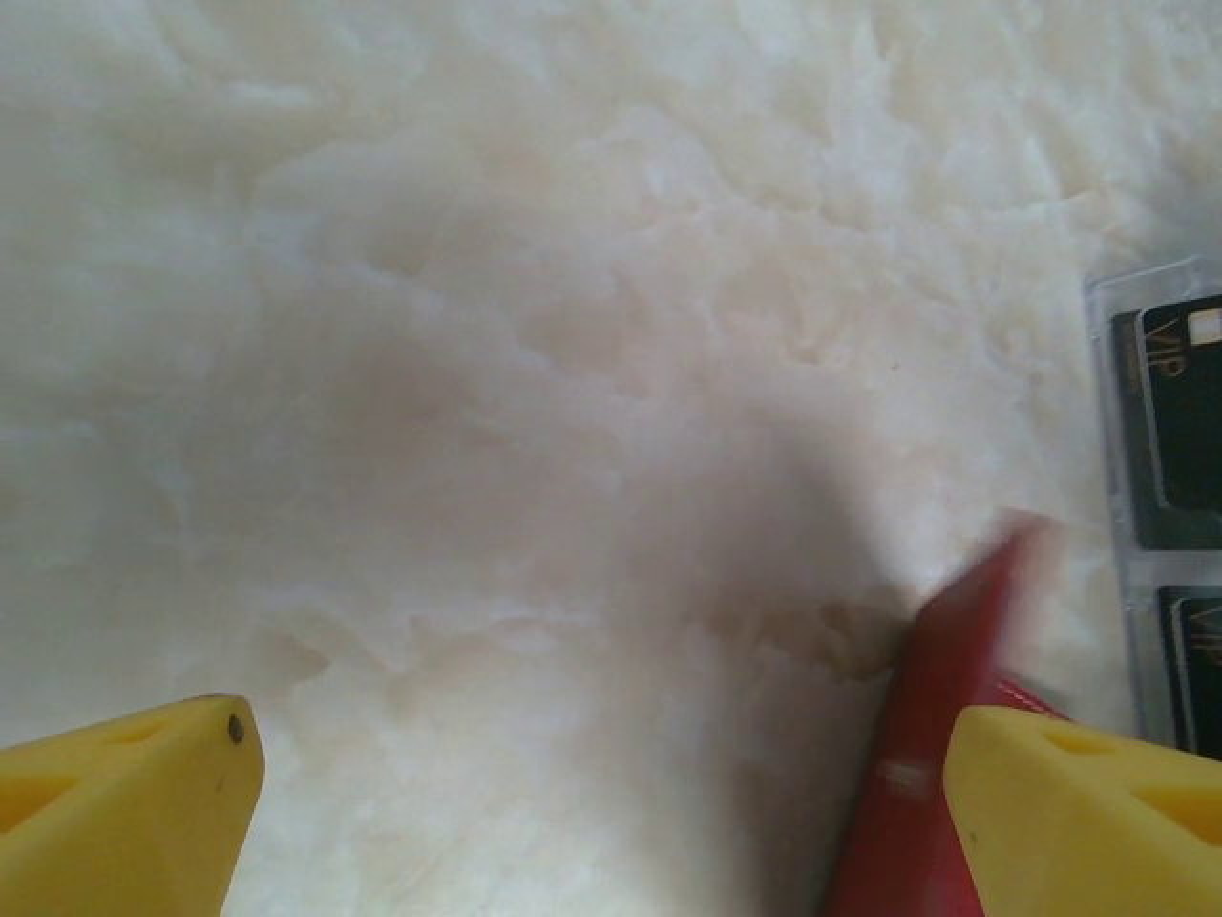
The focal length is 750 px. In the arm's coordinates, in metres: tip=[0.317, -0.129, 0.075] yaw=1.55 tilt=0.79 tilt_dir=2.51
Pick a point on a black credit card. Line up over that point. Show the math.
Black credit card: pixel (1180, 335)
Where the gripper would land: (445, 684)
Gap right in the image ≈ 0.247 m
Gap up in the image ≈ 0.106 m
Image right, in the arm's axes = (cos(yaw), sin(yaw)) = (cos(1.55), sin(1.55)) = (0.021, 1.000)
Image up, in the arm's axes = (-sin(yaw), cos(yaw)) = (-1.000, 0.021)
Move = gap right × image right + gap up × image up = 0.247 × (0.021, 1.000) + 0.106 × (-1.000, 0.021) = (-0.101, 0.249) m
New position = tip + move = (0.317, -0.129) + (-0.101, 0.249) = (0.216, 0.120) m
Length of the move = √((-0.101)² + 0.249²) = 0.269 m
Lined up before the move (within 0.02 m)? 0.269 ≥ 0.02, so no
